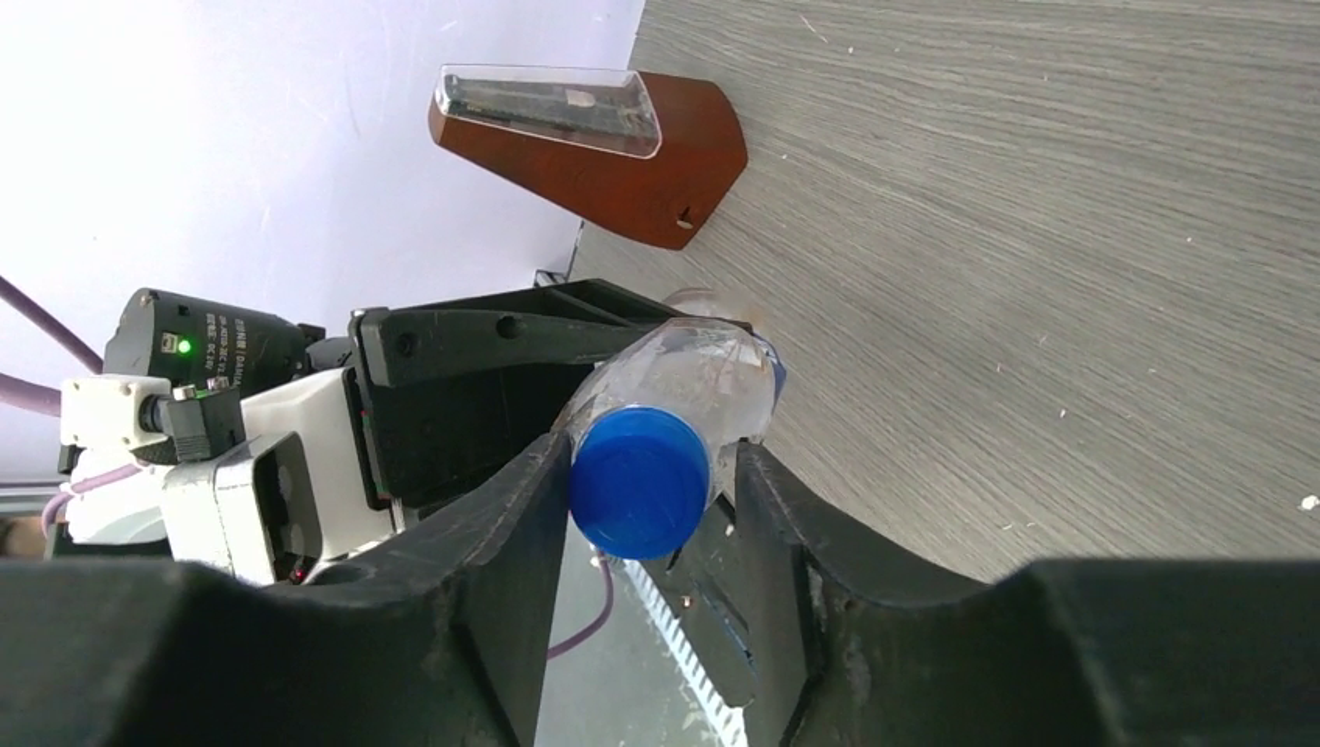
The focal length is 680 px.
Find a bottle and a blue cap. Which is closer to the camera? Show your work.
Bottle: at (695, 366), depth ≈ 21.0 cm
Blue cap: at (638, 478), depth ≈ 13.5 cm
Depths: 13.5 < 21.0
Closer: blue cap
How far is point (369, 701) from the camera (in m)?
0.053
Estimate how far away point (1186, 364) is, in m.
0.241
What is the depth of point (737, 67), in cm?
48.1
